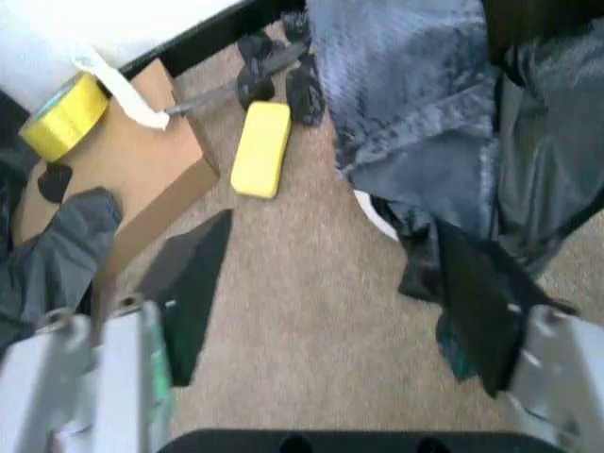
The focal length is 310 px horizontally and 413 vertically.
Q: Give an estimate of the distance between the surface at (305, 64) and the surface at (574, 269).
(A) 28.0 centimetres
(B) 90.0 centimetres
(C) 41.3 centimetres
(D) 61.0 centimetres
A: C
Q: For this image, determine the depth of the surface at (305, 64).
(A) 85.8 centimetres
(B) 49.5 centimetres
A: B
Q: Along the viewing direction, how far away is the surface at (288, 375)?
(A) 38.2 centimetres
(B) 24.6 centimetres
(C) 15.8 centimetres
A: A
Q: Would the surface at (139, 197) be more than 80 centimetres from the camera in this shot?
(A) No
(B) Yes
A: A
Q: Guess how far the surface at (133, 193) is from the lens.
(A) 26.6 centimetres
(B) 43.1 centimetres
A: B
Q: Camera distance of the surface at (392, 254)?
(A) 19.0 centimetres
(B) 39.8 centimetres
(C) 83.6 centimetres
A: B
